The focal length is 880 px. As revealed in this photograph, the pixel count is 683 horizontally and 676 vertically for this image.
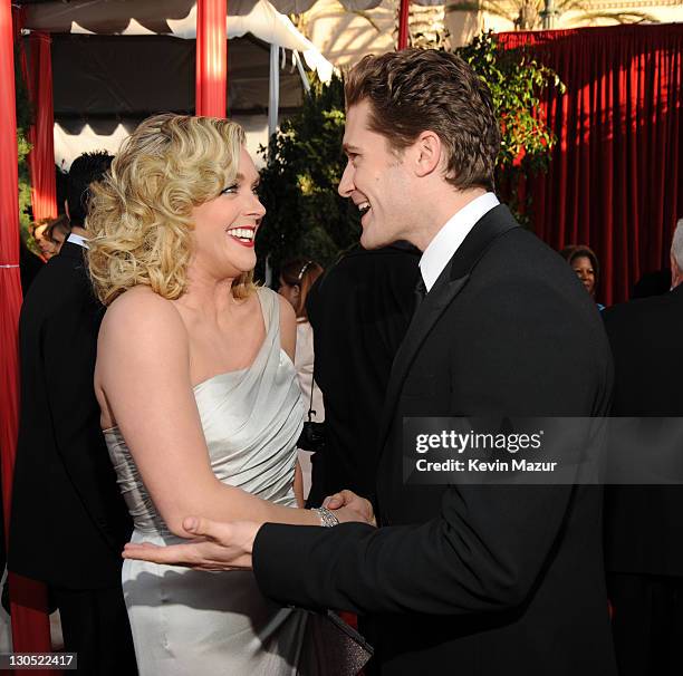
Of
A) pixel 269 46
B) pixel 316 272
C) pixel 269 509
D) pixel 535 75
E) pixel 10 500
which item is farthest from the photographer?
pixel 269 46

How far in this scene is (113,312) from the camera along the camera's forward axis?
1684 mm

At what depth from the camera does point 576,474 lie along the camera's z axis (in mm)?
1159

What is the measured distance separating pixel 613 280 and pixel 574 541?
319 inches

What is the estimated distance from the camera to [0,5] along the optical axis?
8.79 ft

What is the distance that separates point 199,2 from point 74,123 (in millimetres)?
5777

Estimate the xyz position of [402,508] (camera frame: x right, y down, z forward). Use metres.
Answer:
(0.09, 0.24, 1.26)

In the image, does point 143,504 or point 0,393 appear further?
point 0,393

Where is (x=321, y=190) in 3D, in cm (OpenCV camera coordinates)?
(-13, -101, 604)

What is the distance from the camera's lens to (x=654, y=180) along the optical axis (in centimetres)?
870

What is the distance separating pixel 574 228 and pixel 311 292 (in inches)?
253

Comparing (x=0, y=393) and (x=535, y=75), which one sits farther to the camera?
(x=535, y=75)

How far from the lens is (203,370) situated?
1.81 meters

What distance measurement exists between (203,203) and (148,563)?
77 centimetres

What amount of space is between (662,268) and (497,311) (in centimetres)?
812

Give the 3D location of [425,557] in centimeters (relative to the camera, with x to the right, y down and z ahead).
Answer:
(10, 27, 109)

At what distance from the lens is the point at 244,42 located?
8477 mm

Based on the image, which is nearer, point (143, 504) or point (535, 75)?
point (143, 504)

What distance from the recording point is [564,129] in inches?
348

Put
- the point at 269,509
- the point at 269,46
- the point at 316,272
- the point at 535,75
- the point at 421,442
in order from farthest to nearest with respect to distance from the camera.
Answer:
the point at 269,46
the point at 535,75
the point at 316,272
the point at 269,509
the point at 421,442

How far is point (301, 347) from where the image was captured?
4242mm

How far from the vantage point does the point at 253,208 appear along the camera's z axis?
195 centimetres

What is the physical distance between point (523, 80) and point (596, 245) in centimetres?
319
